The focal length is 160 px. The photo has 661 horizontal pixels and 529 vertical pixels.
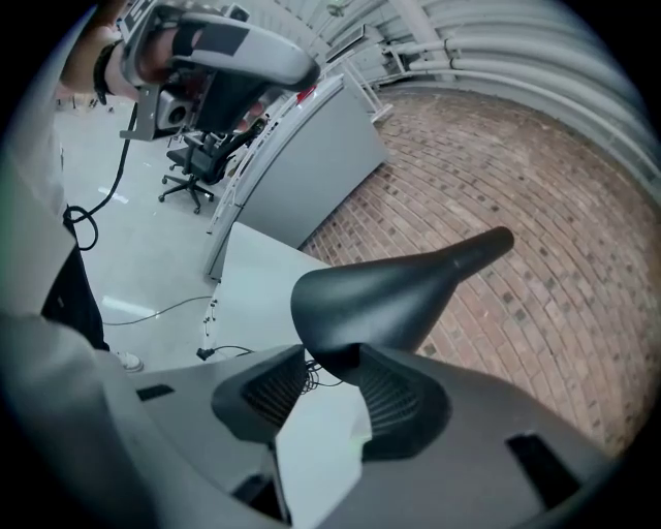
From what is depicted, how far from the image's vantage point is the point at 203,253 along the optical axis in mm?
1103

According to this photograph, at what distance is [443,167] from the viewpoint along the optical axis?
25.59 inches

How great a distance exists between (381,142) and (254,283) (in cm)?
98.9

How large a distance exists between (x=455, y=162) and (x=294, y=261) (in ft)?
3.211

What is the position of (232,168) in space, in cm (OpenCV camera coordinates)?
(-88.5, -86.6, 114.7)

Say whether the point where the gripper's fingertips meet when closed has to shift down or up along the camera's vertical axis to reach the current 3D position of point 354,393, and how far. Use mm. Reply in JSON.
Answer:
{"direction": "down", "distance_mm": 381}

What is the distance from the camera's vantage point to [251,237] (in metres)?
0.580

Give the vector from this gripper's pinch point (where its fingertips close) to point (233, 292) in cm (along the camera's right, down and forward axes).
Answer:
(-26.2, 2.5, 28.3)

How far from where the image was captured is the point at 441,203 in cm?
62.8

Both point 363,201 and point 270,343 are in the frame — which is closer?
point 270,343

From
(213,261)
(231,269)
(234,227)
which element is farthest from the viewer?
(213,261)

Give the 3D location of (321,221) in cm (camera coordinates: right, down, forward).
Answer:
(-6.6, -30.4, 107.5)

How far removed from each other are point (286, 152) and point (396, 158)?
27.58 inches

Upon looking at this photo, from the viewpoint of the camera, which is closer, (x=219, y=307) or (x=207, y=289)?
(x=219, y=307)

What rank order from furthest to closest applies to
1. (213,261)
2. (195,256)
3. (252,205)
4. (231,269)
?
1. (195,256)
2. (213,261)
3. (252,205)
4. (231,269)

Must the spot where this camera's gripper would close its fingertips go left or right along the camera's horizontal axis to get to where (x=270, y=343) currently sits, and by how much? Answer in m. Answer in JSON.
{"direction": "left", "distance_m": 0.154}

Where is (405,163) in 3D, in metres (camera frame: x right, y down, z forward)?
(0.459, -0.626, 0.817)

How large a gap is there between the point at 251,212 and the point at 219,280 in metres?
0.637

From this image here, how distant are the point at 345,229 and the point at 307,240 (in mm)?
378

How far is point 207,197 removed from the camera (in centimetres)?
148.8

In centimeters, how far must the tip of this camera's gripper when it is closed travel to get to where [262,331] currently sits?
35.0

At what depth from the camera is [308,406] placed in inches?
13.07

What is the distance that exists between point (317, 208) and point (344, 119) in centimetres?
53.2

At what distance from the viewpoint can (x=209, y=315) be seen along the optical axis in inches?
26.24

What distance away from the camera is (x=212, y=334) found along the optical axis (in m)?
0.588

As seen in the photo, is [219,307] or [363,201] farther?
[363,201]

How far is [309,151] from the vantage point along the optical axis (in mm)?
687
